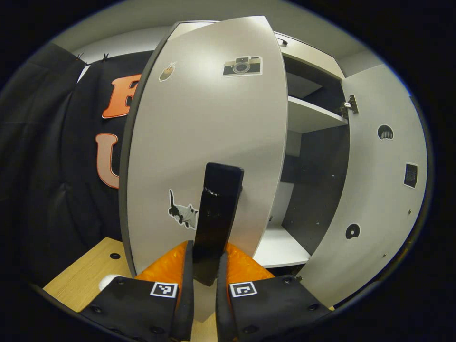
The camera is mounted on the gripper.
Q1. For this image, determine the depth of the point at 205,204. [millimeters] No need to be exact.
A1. 109 millimeters

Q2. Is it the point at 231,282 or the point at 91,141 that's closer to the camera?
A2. The point at 231,282

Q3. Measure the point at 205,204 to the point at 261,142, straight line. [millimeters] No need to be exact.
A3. 89 millimeters

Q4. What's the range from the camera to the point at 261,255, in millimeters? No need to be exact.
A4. 357 millimeters

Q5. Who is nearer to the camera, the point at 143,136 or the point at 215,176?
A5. The point at 215,176

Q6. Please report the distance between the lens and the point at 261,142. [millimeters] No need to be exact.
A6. 150 millimeters

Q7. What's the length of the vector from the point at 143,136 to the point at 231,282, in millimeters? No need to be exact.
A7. 214 millimeters

